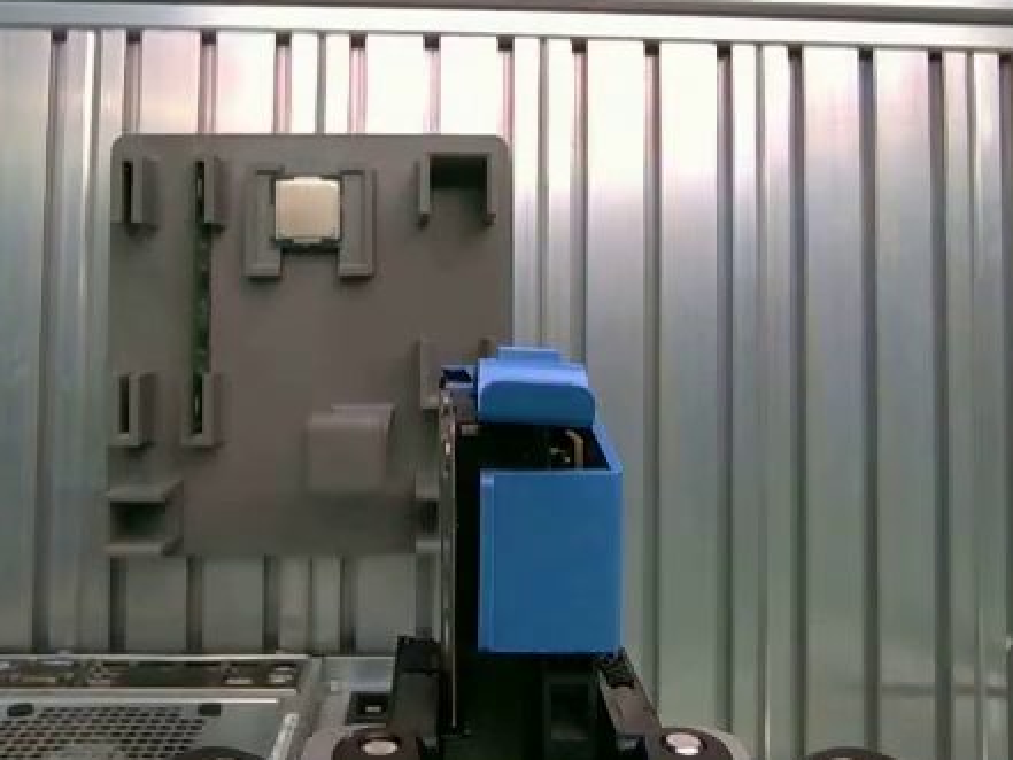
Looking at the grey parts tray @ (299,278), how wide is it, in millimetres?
195
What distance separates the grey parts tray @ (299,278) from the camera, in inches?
18.4
